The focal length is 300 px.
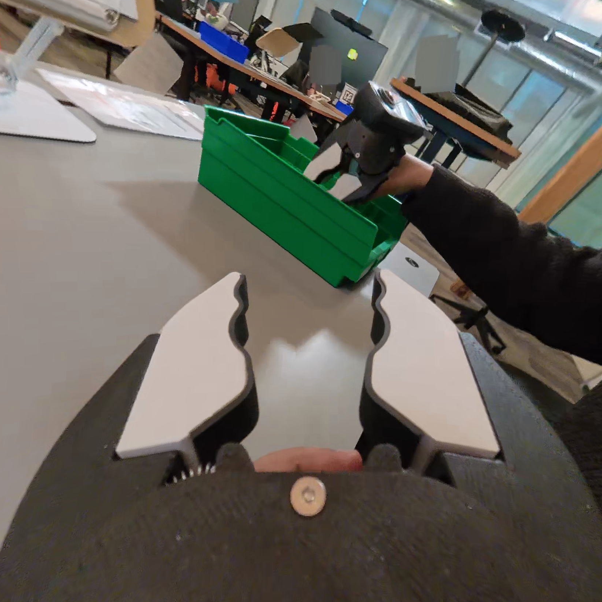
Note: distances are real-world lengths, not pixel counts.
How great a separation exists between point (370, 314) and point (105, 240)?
0.300 metres

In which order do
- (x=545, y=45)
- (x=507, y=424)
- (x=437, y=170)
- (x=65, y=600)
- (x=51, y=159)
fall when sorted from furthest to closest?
1. (x=545, y=45)
2. (x=437, y=170)
3. (x=51, y=159)
4. (x=507, y=424)
5. (x=65, y=600)

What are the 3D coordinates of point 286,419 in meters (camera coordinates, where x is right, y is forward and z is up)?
(-0.010, 0.221, -0.087)

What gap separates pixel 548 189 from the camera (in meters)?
2.202

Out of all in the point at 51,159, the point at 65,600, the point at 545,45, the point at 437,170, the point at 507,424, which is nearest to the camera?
the point at 65,600

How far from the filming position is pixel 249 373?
0.078 meters

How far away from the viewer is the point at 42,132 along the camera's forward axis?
0.353 metres

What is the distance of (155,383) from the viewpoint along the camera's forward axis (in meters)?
0.077

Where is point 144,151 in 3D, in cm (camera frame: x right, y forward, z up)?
(-23.0, 44.4, 22.2)

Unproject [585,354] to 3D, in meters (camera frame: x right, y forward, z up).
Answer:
(0.382, 0.381, -0.071)

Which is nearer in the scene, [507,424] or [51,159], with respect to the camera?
[507,424]

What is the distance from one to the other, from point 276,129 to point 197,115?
310mm

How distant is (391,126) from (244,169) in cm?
19.2

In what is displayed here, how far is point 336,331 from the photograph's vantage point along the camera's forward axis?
327mm

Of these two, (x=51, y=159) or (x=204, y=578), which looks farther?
(x=51, y=159)

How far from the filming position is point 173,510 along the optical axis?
50mm

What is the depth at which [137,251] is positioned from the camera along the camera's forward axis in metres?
0.283

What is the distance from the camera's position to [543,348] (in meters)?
2.795

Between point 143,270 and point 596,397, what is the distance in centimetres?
43.6

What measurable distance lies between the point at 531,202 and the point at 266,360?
116.68 inches

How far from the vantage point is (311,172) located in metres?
0.396

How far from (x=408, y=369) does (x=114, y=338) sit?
0.674ft

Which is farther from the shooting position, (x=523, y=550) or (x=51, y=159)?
(x=51, y=159)
